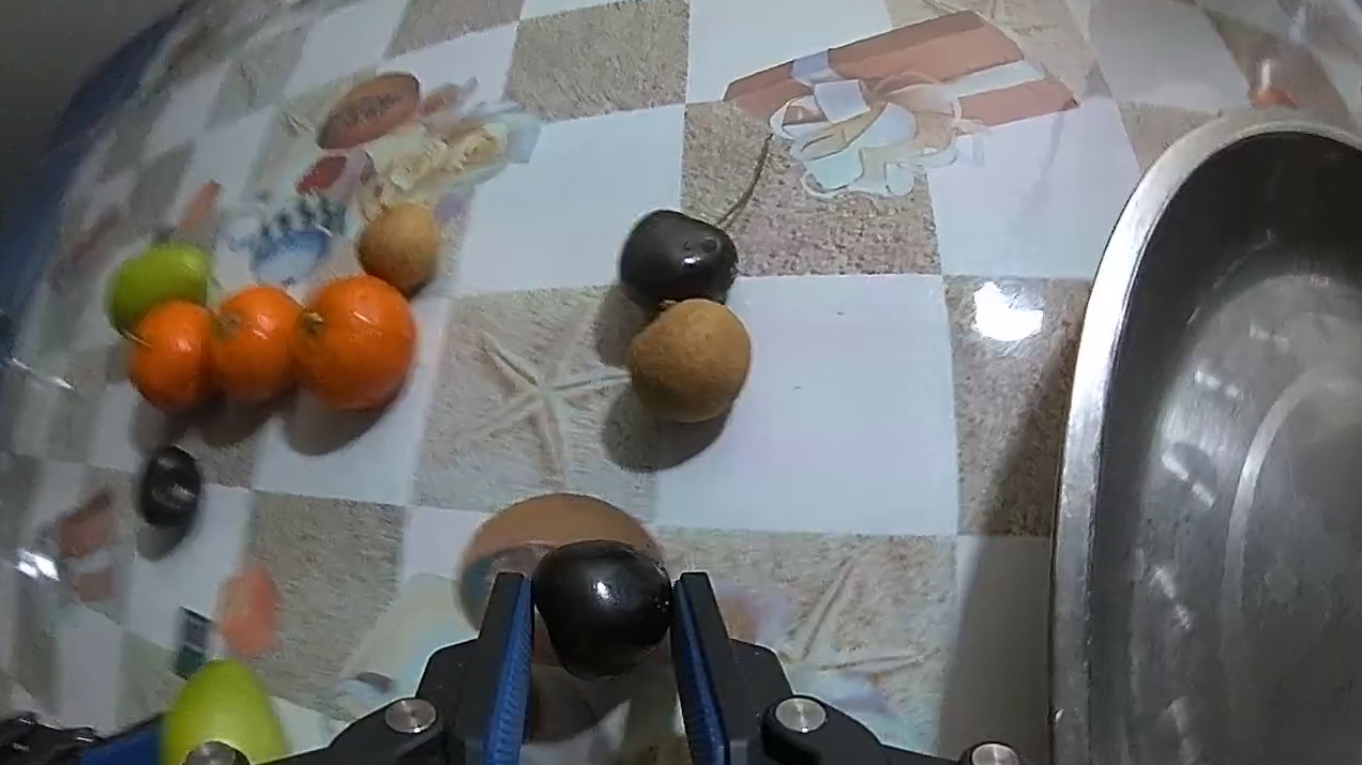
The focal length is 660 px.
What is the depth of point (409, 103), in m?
0.23
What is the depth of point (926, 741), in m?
0.11
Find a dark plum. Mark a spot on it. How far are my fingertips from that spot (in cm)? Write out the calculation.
Where the fingertips would meet: at (599, 605), depth ~ 12.9 cm
Dark plum: at (603, 611), depth ~ 11.6 cm
Forward = object depth - fingertip depth = 11.6 - 12.9 = -1.3 cm
Right of the fingertips ~ 0.1 cm
Down from the fingertips ~ -0.2 cm
Distance = sqrt(forward**2 + right**2 + down**2) = sqrt((-1.3)**2 + 0.1**2 + (-0.2)**2) = 1.3 cm
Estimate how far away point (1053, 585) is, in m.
0.08
